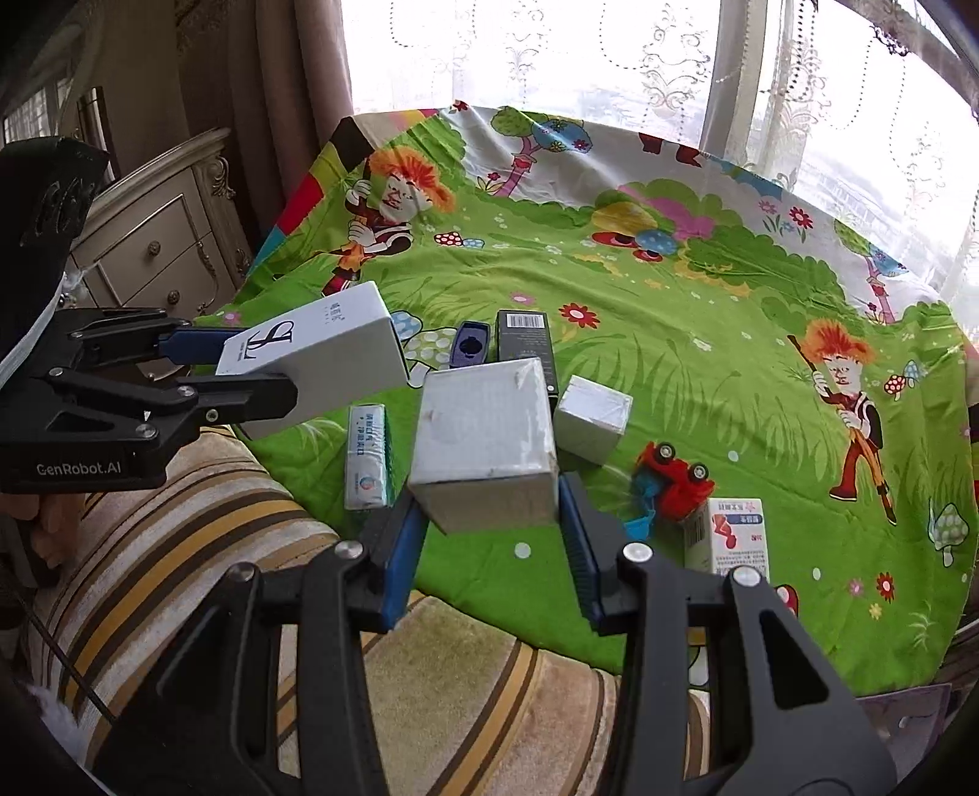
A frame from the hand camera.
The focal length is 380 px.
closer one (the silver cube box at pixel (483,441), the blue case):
the silver cube box
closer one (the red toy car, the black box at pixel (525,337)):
the red toy car
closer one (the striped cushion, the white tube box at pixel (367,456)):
the striped cushion
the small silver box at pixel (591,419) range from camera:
222 mm
